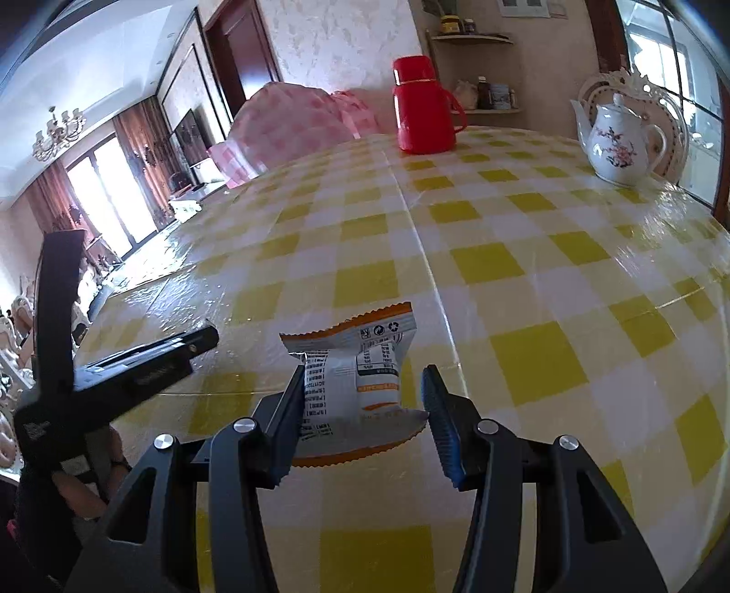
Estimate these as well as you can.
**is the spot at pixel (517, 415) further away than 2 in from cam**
yes

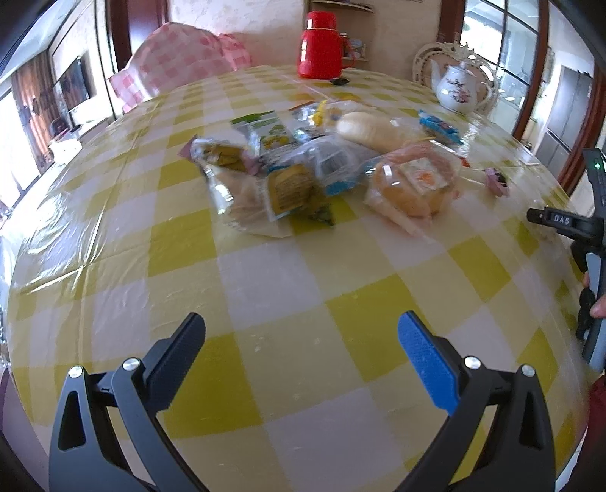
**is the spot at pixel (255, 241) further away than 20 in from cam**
no

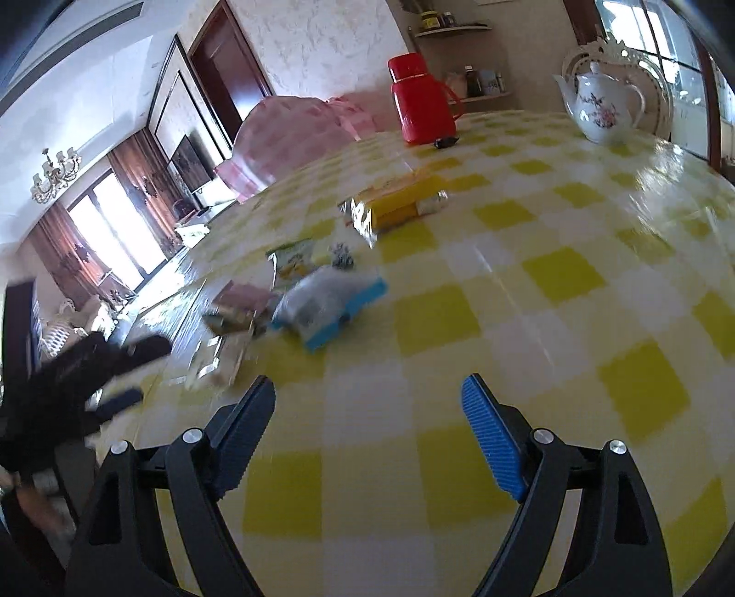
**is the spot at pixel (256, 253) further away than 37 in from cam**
no

